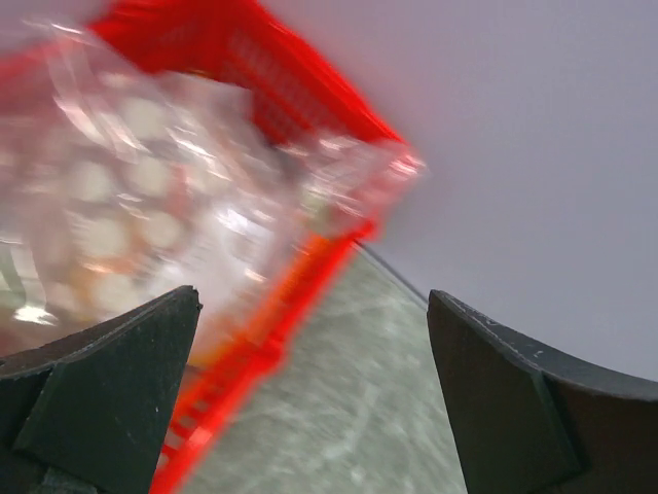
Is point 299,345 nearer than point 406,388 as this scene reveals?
Yes

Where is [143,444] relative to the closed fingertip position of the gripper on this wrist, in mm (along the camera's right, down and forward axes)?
(-44, 35, -42)

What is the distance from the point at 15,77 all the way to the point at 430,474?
2.226 feet

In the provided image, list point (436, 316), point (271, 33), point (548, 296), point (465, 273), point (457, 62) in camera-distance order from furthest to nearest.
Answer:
point (465, 273), point (548, 296), point (271, 33), point (457, 62), point (436, 316)

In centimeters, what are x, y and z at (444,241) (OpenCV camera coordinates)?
(17.5, -1.2, 60.0)

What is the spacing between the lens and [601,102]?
37.3cm

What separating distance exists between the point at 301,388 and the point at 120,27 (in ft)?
1.549

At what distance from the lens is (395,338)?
665 millimetres

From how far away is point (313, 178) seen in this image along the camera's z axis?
1.357 feet

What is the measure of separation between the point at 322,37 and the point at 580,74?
27.7 cm

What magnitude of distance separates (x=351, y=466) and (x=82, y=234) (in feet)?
1.494

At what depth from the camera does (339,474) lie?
1.779 ft

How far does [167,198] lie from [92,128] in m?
0.077

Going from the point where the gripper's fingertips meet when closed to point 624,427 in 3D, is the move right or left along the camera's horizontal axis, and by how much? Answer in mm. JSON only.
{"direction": "right", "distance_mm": 44}

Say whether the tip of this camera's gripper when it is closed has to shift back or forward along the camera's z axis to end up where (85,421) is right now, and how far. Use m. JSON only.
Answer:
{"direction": "back", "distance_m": 0.068}

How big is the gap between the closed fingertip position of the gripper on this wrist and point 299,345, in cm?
45.5

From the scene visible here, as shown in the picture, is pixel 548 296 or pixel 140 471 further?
pixel 548 296

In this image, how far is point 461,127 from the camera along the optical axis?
0.462 metres

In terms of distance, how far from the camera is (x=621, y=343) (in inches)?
21.75

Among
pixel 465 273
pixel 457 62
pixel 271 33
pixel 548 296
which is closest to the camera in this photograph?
pixel 457 62

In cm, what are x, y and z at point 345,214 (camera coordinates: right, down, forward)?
(1.8, -3.5, 40.4)

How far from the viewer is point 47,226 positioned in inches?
11.73

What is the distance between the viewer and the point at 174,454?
27.3 cm

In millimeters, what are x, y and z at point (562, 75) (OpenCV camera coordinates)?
(221, -164, 375)

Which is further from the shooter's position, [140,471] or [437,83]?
[437,83]

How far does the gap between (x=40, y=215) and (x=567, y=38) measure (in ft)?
1.512

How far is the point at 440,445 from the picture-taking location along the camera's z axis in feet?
2.061
